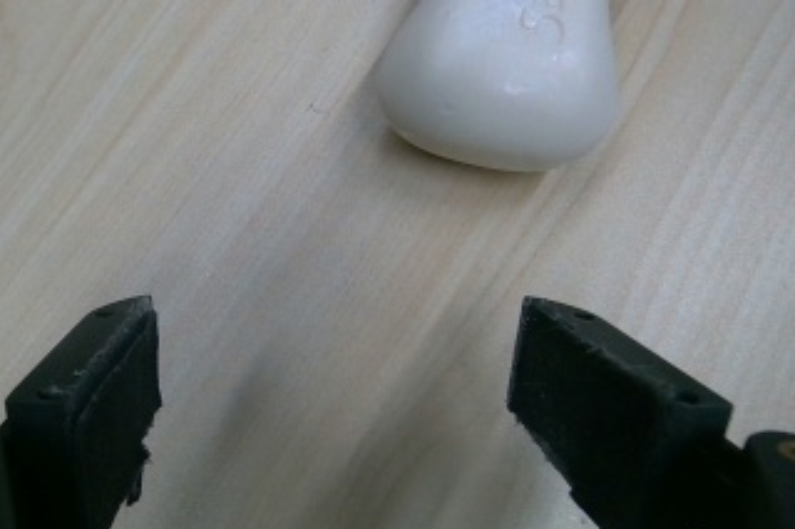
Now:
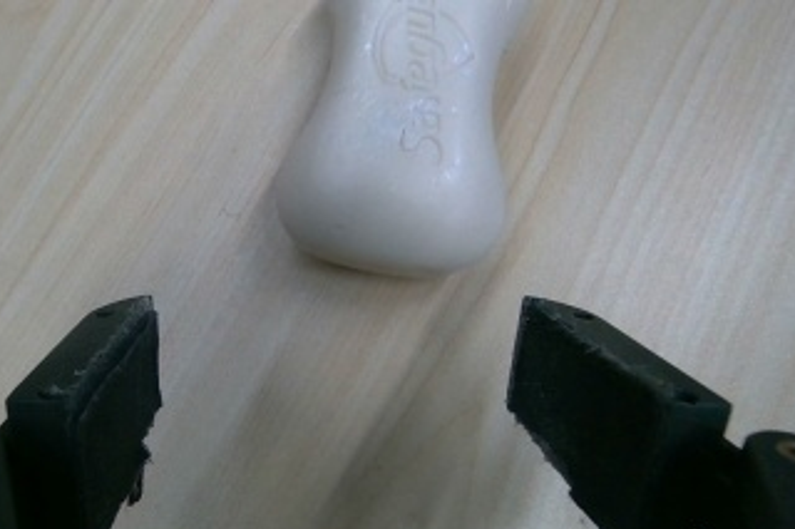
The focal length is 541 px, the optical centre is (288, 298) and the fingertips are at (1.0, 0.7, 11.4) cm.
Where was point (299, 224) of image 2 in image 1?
[402, 107]
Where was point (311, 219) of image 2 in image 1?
[418, 98]
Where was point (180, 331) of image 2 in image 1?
[262, 223]
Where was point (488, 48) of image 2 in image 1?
out of view
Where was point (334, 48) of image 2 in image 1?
out of view
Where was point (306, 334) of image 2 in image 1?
[394, 229]
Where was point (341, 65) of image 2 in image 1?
out of view
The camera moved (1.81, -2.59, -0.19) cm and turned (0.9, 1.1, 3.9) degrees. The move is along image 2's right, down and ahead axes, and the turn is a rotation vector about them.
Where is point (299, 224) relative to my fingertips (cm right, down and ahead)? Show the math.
In image 1: (402, 107)
Lens distortion: small
With the camera's turn undone = (402, 107) rotated by (-0.9, -1.1, -3.9) degrees = (378, 110)
Disparity in y = 110 − 224 = -114 px
Pixels from centre = 110 − 298 = -188 px
Depth = (focal length × move down − pixels from centre × move ahead) / disparity = (541 × (-2.59) − (-188) × (-0.19)) / (-114) = (-1401.19 − 35.72) / (-114) = -1436.91 / (-114) = 12.6 cm
Right of the camera = (x − centre x) × depth / focal length = (299 − 288) × 12.6 / 541 = 0.3 cm
Down from the camera = (y − centre y) × depth / focal length = (224 − 298) × 12.6 / 541 = -1.7 cm
From the fingertips = (right, down, depth) − fingertips = (0.3, -1.7, 12.6) − (1.0, 0.7, 11.4) = (-0.7, -2.4, 1.2) cm
Is that point where the fingertips would close? no
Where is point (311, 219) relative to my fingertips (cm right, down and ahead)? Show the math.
In image 1: (418, 98)
Lens distortion: small
With the camera's turn undone = (418, 98) rotated by (-0.9, -1.1, -3.9) degrees = (393, 100)
Disparity in y = 100 − 219 = -119 px
Pixels from centre = 100 − 298 = -198 px
Depth = (focal length × move down − pixels from centre × move ahead) / disparity = (541 × (-2.59) − (-198) × (-0.19)) / (-119) = (-1401.19 − 37.62) / (-119) = -1438.81 / (-119) = 12.1 cm
Right of the camera = (x − centre x) × depth / focal length = (311 − 288) × 12.1 / 541 = 0.5 cm
Down from the camera = (y − centre y) × depth / focal length = (219 − 298) × 12.1 / 541 = -1.8 cm
From the fingertips = (right, down, depth) − fingertips = (0.5, -1.8, 12.1) − (1.0, 0.7, 11.4) = (-0.5, -2.5, 0.7) cm
Is that point where the fingertips would close? no
